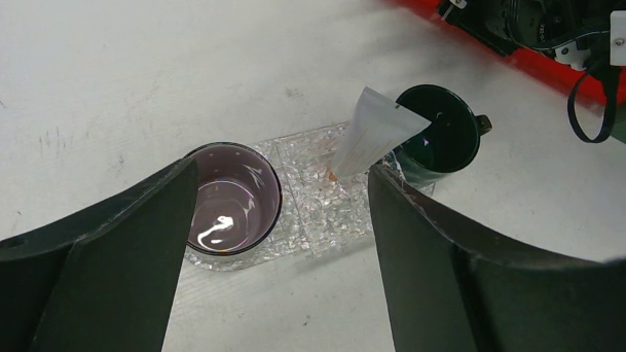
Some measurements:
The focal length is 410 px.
How far apart sideways are the gripper tips and the mauve cup at (x=238, y=200), and in what direction (centimetres)? Format: JSON Use signs: + is left.
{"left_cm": 5.0}
Can you confirm the jaws are lined up with the white tube at (x=382, y=125) to within 5 centimeters? Format: JSON
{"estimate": false}
Is the separation between the dark green mug at (x=446, y=146) and the tool tip below 65 centimeters? Format: JSON
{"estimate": true}
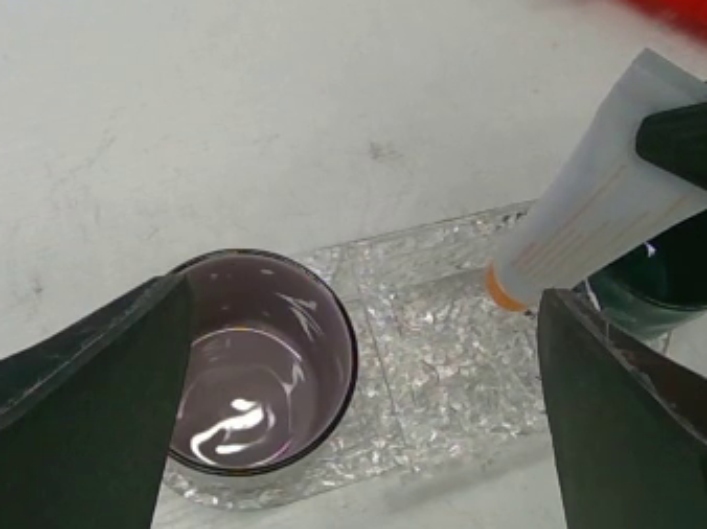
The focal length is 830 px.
How far apart sideways are the gripper tips and the mauve cup at (x=270, y=381), and in what direction (centimetres)? Format: JSON Use signs: + is left.
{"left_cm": 5.3}
Is the separation between the white tube at (x=609, y=199) and the tool tip below 30 centimeters? Format: JSON
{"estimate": true}
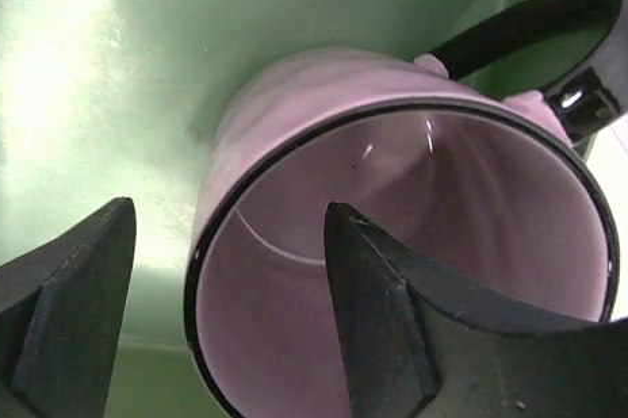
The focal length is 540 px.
How far apart sideways are the gripper tips and the mauve cup at (x=477, y=179), and in what direction (centimetres)? Format: JSON Use signs: + is left.
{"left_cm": -7.2}
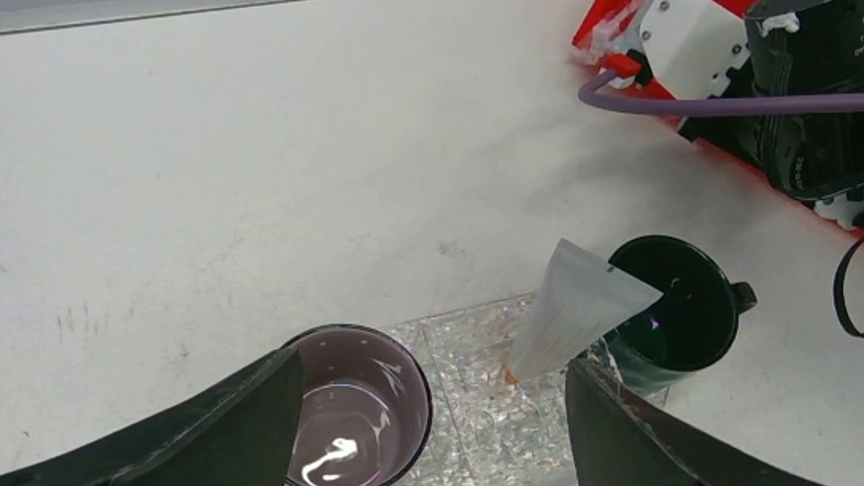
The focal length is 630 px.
How far apart sideways are the gripper tips and the white tube at (x=588, y=297), and in what direction (centimetres)? Format: JSON Count left as positive.
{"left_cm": -6.6}
